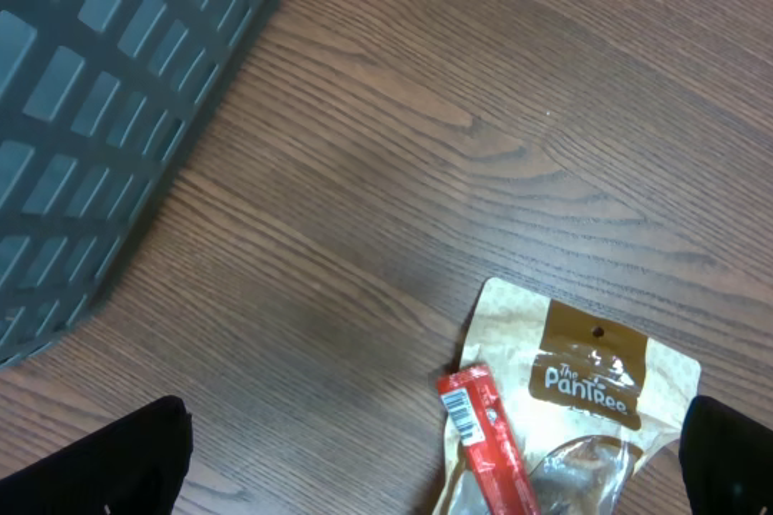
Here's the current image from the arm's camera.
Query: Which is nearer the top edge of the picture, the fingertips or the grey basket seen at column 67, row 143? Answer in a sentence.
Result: The grey basket seen at column 67, row 143 is nearer the top of the picture than the fingertips.
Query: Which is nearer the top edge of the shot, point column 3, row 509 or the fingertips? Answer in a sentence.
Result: The fingertips are closer to the top edge than point column 3, row 509.
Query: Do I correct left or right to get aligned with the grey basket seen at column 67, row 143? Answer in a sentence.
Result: In the photo, the grey basket seen at column 67, row 143 is found to the left of the gripper.
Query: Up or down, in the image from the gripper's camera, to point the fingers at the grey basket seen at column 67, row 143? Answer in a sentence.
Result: To be aimed dead at the grey basket seen at column 67, row 143, I should move in my camera view up.
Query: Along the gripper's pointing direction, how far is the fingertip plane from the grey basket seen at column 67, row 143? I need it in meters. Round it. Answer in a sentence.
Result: Along the gripper's pointing direction, the grey basket seen at column 67, row 143 lies ahead of the fingertips by 0.11 m.
